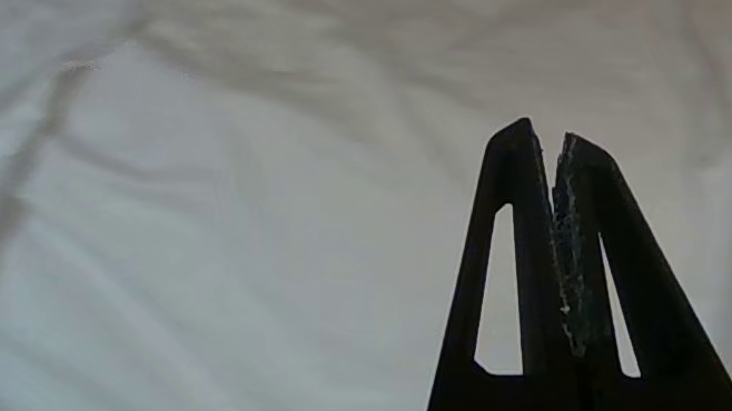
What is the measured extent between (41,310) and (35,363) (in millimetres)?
29

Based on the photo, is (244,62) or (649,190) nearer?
(649,190)

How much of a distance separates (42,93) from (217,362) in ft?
0.632

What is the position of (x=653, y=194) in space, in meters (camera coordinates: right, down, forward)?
(0.166, -0.006, 0.393)

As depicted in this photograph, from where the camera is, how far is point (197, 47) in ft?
1.648

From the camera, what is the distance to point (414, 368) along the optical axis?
0.418 metres

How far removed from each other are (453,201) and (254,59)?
0.170m

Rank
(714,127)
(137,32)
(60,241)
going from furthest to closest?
1. (137,32)
2. (60,241)
3. (714,127)

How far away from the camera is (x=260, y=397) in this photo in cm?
43.8

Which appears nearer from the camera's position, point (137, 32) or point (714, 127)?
point (714, 127)

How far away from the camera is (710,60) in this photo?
410mm

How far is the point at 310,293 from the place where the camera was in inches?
16.89

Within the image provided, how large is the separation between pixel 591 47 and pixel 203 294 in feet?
0.956

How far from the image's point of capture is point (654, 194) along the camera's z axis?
1.289ft

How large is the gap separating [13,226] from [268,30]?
0.640 feet

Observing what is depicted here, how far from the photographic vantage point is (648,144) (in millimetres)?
408

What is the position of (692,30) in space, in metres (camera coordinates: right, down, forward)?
(0.217, -0.117, 0.447)

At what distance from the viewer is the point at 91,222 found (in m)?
0.448

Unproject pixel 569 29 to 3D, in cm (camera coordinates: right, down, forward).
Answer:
(14.2, -12.4, 48.4)

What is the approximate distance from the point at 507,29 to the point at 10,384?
1.214 feet

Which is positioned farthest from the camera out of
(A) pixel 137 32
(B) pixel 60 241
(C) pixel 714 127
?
(A) pixel 137 32

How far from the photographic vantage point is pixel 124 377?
1.453 ft
